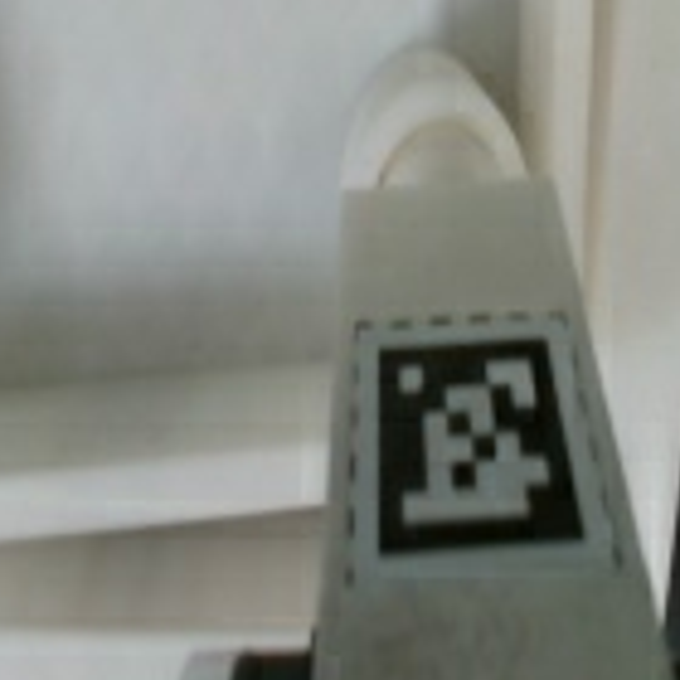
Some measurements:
Can you tell how far the spot at pixel [289, 580] is from the camera?
14.3 cm.
Please tell me the depth of the spot at pixel [250, 55] as seen from the camera.
14.7 cm.
What's the camera's distance to the spot at pixel [104, 327]?
15.6 cm.
Find the real distance, not the image one, between the spot at pixel [245, 595] and the spot at pixel [250, 55].
5.6 cm.
What distance is the spot at pixel [274, 614] from the camera at?
14.2 cm.
